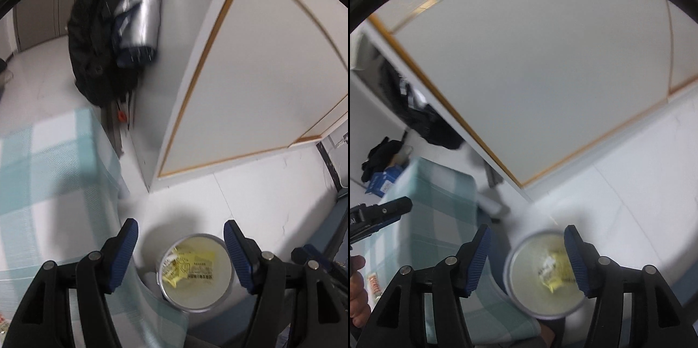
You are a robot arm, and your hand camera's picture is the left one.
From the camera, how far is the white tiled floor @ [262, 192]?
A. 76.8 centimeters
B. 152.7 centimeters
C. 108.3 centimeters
A
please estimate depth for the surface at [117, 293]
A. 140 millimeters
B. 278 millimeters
A
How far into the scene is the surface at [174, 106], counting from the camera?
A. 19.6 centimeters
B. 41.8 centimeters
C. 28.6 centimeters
C
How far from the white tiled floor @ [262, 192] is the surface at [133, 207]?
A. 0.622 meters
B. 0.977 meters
A
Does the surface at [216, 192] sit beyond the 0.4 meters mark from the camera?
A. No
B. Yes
B
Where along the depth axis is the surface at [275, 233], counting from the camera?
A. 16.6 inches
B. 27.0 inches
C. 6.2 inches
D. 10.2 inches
B
